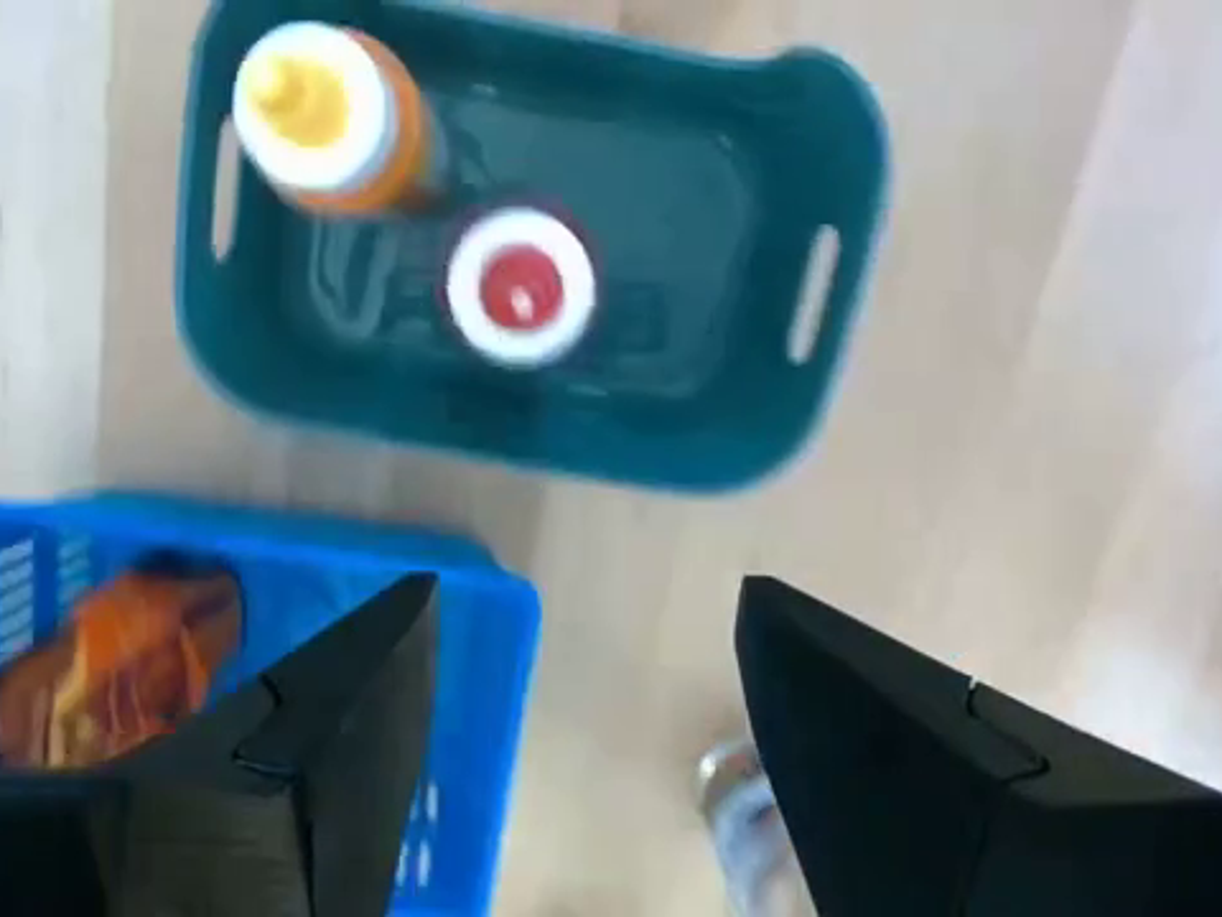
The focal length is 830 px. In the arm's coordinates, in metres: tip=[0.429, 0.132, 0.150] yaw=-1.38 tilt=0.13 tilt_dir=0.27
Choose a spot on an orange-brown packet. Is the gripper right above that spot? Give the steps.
Orange-brown packet: at (105, 645)
Going straight down, the gripper lands at: (556, 461)
Gap right in the picture: about -0.109 m
Gap up in the picture: about -0.042 m
Picture right, in the arm's axes = (cos(yaw), sin(yaw)) = (cos(-1.38), sin(-1.38)) = (0.190, -0.982)
Picture up, in the arm's axes = (-sin(yaw), cos(yaw)) = (0.982, 0.190)
Move = gap right * picture right + gap up * picture up = -0.109 * (0.190, -0.982) + (-0.042) * (0.982, 0.190) = (-0.062, 0.099) m
New position = tip + move = (0.429, 0.132) + (-0.062, 0.099) = (0.367, 0.231) m
Length of the move = sqrt((-0.062)^2 + 0.099^2) = 0.117 m
Lined up (within 0.02 m)? 0.117 >= 0.02, so no
